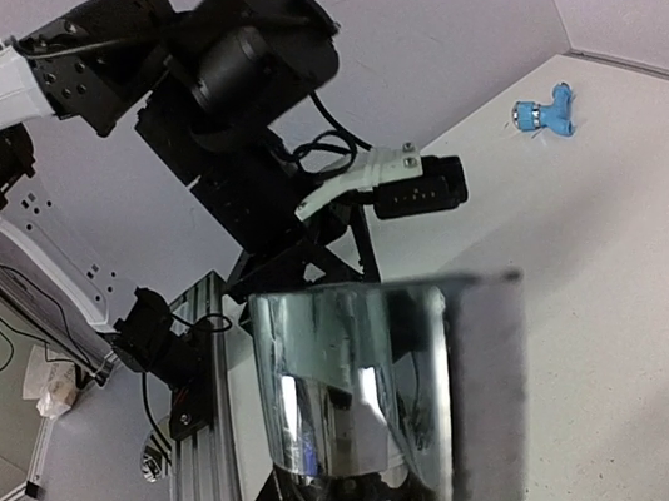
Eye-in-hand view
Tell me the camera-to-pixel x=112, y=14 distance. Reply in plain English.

The estimated depth of pixel x=112, y=14 from the camera is 18.8 cm.

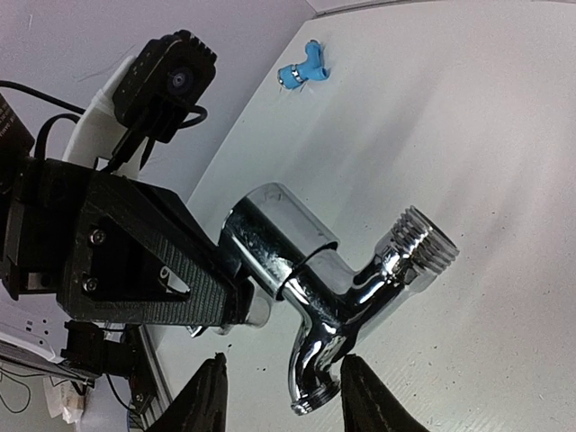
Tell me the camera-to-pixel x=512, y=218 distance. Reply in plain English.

The estimated depth of pixel x=512, y=218 from the camera is 19.3 cm.

